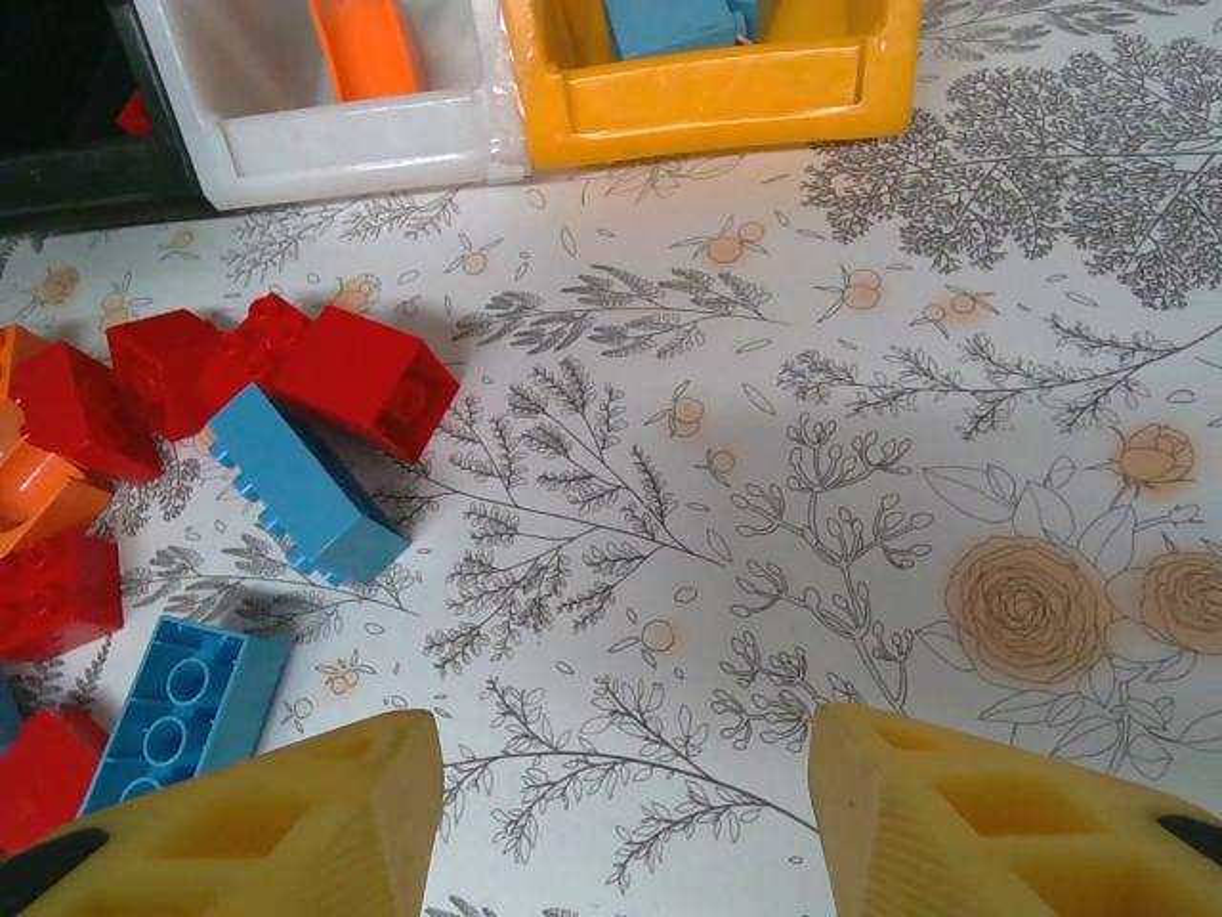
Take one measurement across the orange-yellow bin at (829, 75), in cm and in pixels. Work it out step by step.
Actual size ≈ 12.0 cm
Edges: (520, 84), (913, 84)
Apparent size = 913 - 520 = 393 px
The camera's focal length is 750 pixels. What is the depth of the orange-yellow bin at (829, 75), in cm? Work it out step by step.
Depth = focal length · actual size / apparent size = 750 · 12.0 / 393 = 22.9 cm
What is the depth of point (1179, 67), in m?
0.244
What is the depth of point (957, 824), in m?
0.062
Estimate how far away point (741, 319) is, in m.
0.241
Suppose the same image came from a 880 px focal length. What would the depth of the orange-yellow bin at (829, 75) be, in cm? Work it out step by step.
Depth = focal length · actual size / apparent size = 880 · 12.0 / 393 = 26.9 cm
